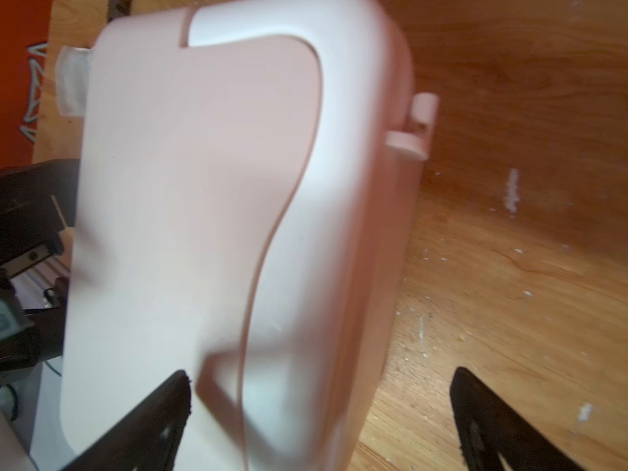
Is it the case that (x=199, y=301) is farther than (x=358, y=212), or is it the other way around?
(x=199, y=301)

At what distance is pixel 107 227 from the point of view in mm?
120

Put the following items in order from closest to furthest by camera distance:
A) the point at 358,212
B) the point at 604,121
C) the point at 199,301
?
the point at 358,212 < the point at 199,301 < the point at 604,121

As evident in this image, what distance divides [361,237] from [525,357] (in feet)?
0.603

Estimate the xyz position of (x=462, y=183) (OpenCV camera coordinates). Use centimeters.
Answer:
(11.1, -3.7, 19.7)

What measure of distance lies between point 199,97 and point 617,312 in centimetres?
25.3

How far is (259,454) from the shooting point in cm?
9.2

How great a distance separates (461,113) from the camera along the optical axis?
0.644ft

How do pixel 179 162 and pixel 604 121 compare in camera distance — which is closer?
pixel 179 162

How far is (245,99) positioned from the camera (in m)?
0.086

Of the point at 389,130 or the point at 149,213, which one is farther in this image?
the point at 149,213

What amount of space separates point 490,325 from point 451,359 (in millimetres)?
37

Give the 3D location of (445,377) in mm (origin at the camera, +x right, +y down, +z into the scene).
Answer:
(102, 102, 206)

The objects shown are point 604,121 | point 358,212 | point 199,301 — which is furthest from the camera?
point 604,121

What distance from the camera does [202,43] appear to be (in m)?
0.094

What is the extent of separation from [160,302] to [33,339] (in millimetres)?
393

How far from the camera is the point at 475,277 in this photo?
19.5cm

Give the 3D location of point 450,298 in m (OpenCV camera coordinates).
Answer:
(0.105, 0.045, 0.203)

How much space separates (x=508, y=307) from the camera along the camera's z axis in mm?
186

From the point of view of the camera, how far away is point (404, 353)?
0.220 metres

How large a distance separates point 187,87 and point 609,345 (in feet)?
0.869

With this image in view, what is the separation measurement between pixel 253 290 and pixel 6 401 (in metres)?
0.824

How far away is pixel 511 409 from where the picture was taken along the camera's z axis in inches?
2.86
